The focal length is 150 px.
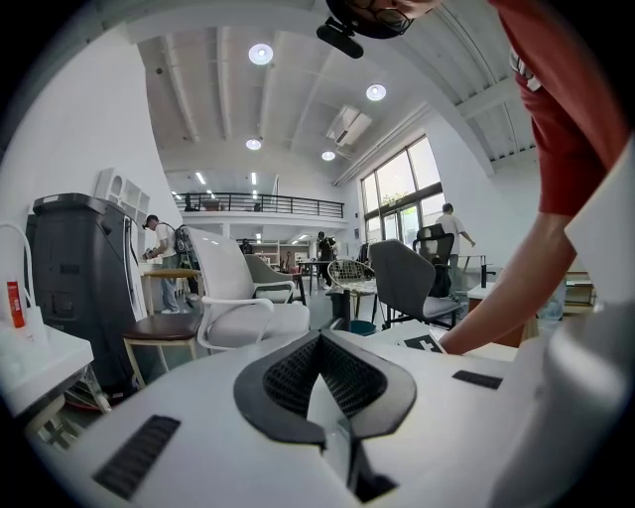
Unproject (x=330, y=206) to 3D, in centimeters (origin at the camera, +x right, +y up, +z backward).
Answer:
(60.9, 234.1, -675.0)

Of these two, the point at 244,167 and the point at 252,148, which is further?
the point at 244,167

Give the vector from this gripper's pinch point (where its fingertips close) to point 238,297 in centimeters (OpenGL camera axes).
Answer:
(-43.7, -16.3, -64.1)

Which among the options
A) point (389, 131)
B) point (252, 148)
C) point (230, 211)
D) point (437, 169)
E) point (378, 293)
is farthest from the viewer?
point (230, 211)

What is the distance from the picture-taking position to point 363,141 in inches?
190.29

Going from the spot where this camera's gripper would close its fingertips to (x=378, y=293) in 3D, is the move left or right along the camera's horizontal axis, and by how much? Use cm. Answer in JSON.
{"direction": "right", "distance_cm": 42.1}

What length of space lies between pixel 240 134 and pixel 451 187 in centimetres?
737.6

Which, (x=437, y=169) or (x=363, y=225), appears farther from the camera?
(x=363, y=225)

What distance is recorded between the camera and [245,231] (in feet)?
20.238

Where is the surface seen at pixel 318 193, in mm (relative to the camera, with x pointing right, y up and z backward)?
(57, 2880, -6525)

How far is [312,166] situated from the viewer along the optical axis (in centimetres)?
622.3

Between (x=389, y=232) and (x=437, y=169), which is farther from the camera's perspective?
(x=389, y=232)

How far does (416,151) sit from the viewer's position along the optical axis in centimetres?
361.5

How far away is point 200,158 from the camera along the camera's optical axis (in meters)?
4.525

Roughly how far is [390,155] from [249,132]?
17.869ft

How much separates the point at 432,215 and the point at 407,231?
3.147 ft

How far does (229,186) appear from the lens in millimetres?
5921

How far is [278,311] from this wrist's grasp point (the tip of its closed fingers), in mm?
767

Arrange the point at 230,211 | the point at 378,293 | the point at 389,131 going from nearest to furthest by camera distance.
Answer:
1. the point at 378,293
2. the point at 389,131
3. the point at 230,211

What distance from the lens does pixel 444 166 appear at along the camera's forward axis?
2.663m

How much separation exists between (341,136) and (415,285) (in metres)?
5.017

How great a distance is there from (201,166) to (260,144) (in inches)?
109.24

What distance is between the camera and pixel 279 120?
14.101ft

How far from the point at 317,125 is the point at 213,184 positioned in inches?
198.72

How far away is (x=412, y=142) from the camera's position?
11.817 ft

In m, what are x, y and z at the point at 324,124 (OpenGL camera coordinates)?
(0.268, 4.933, -4.515)

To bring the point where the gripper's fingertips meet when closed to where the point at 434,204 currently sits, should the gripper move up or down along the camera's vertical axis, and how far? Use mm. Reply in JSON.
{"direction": "up", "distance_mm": 1504}
